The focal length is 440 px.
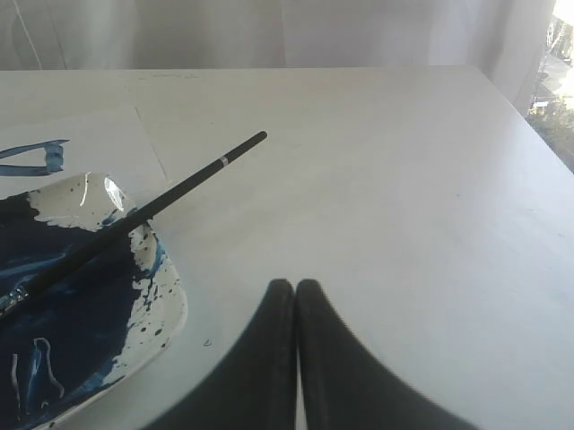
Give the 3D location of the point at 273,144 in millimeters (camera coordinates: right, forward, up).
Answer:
(-15, 510, 59)

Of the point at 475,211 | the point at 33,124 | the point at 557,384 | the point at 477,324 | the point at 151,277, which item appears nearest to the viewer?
the point at 557,384

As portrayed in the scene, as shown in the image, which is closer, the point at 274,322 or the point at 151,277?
the point at 274,322

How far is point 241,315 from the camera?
31.2 centimetres

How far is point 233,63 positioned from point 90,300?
0.56 m

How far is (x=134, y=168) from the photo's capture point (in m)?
0.47

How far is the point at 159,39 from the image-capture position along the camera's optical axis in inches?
29.98

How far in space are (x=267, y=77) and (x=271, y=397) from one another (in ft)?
2.14

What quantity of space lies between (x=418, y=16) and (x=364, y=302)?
0.58 m

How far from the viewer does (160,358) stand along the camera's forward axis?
0.29 metres

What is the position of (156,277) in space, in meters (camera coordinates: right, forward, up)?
(-0.097, 0.332, -0.061)

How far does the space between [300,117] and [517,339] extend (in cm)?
36.0

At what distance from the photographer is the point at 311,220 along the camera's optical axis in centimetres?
39.6

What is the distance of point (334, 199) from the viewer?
421mm

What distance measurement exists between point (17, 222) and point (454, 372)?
36.7cm

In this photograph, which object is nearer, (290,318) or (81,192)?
(290,318)

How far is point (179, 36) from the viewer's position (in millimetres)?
757

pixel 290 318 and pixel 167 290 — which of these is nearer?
pixel 290 318

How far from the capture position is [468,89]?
628 millimetres

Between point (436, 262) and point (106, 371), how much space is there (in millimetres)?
248

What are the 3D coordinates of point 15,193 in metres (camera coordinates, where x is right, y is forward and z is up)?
(-0.266, 0.439, 0.002)

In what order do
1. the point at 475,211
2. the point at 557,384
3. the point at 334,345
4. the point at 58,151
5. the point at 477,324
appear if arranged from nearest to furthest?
the point at 334,345
the point at 557,384
the point at 477,324
the point at 475,211
the point at 58,151

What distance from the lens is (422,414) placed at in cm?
6.1
